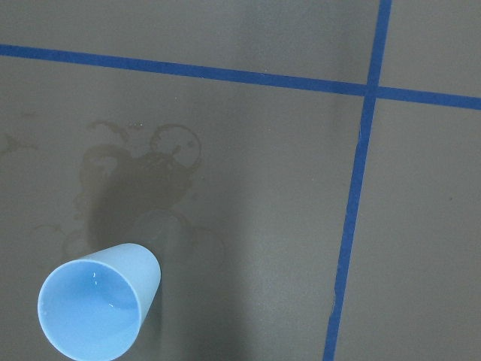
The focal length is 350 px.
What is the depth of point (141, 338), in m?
0.336
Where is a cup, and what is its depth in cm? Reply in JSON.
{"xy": [95, 298], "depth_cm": 30.9}
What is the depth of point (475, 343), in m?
0.317
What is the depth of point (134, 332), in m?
0.260
